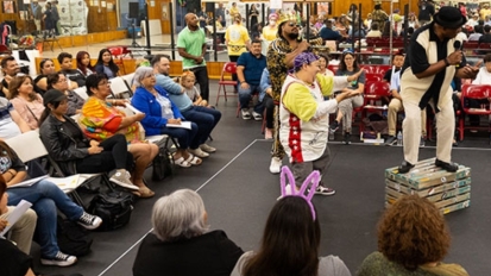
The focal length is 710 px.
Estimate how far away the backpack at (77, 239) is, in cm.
489.1
